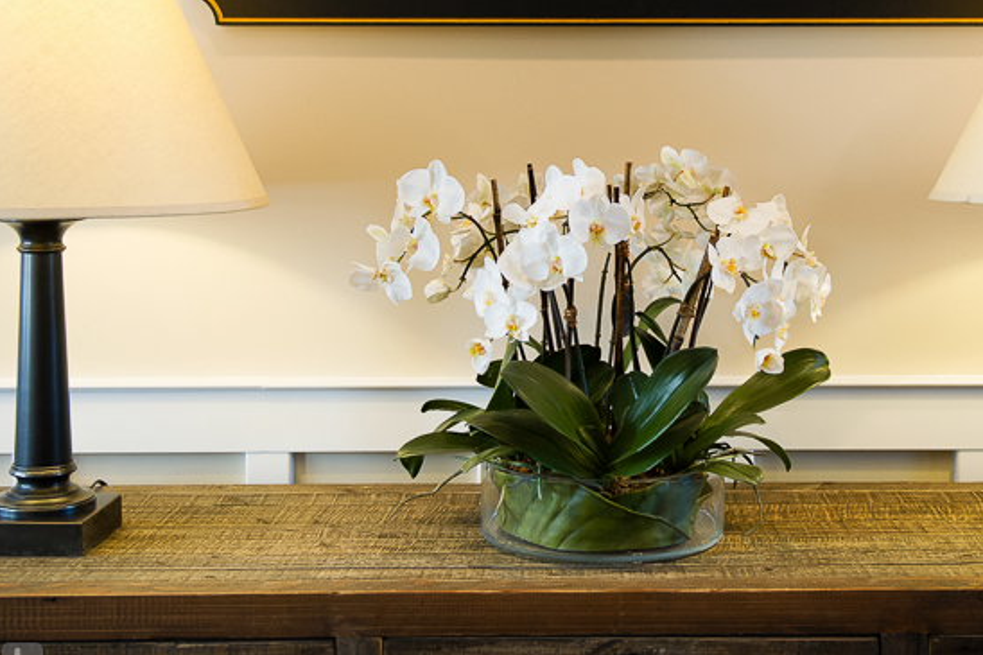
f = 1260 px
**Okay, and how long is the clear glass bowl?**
0.26m

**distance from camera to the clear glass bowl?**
1.37m

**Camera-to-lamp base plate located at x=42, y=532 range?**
1.42m

